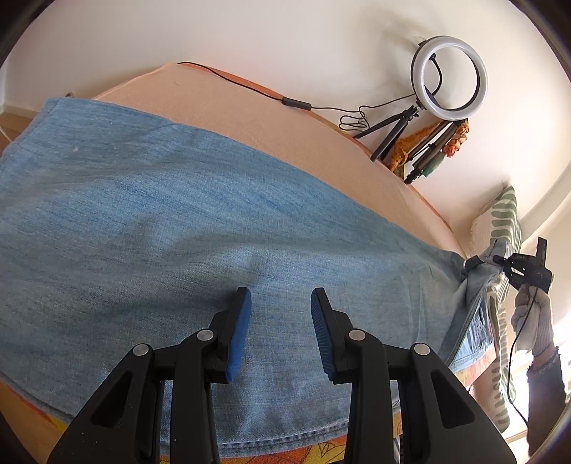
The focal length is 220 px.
How much distance separates the camera from point column 264, row 301? Answer in a sentence. -> The camera sees point column 264, row 301 at a depth of 12.7cm.
How much distance separates the camera from point column 417, row 222? Answer in a sentence. -> The camera sees point column 417, row 222 at a depth of 42.5cm.
How much distance separates the camera from point column 203, row 210? Answer in a sentence. -> The camera sees point column 203, row 210 at a depth of 13.4cm.
